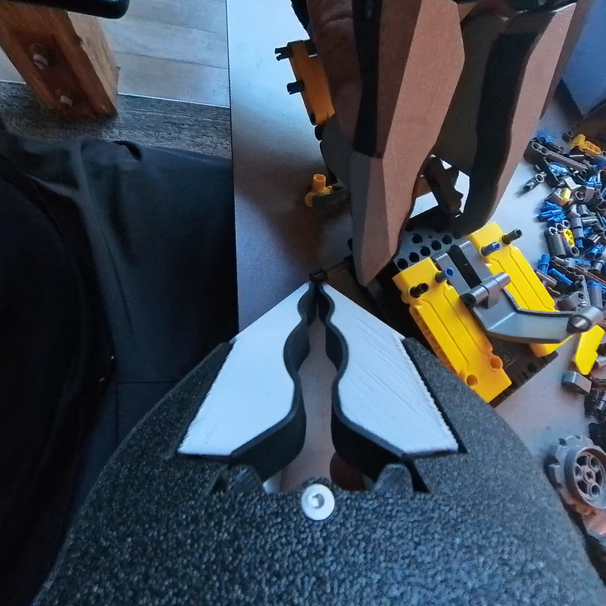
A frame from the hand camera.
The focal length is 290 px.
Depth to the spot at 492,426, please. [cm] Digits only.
6.6
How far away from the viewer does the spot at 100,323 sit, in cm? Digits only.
21.6
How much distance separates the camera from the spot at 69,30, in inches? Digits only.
29.0
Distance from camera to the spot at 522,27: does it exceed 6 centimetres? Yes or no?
yes
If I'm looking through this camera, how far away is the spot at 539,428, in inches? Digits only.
6.3
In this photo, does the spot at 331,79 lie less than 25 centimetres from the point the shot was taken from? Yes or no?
yes
